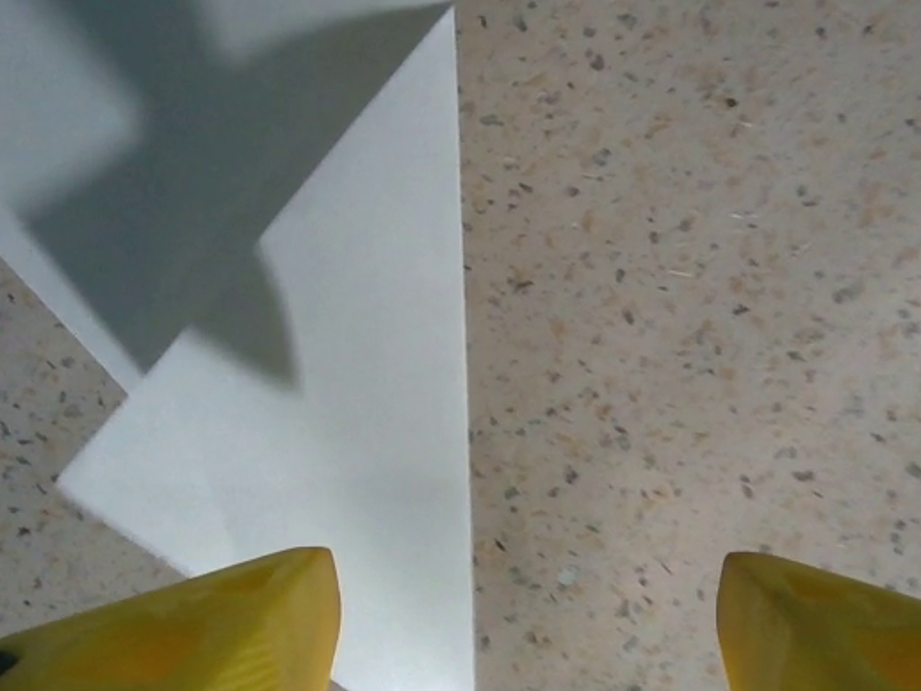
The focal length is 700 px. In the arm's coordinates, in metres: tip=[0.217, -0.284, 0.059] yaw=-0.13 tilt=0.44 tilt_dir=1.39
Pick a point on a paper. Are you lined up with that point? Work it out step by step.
Paper: at (214, 166)
Spot straight below the gripper: (522, 494)
Gap right in the picture ≈ -0.061 m
Gap up in the picture ≈ 0.066 m
Picture right, in the arm's axes = (cos(yaw), sin(yaw)) = (cos(-0.13), sin(-0.13)) = (0.992, -0.130)
Picture up, in the arm's axes = (-sin(yaw), cos(yaw)) = (0.130, 0.992)
Move = gap right × picture right + gap up × picture up = -0.061 × (0.992, -0.130) + 0.066 × (0.130, 0.992) = (-0.052, 0.073) m
Target = tip + move = (0.217, -0.284) + (-0.052, 0.073) = (0.165, -0.211) m
Length of the move = √((-0.052)² + 0.073²) = 0.090 m
Lined up (within 0.02 m)? 0.090 ≥ 0.02, so no
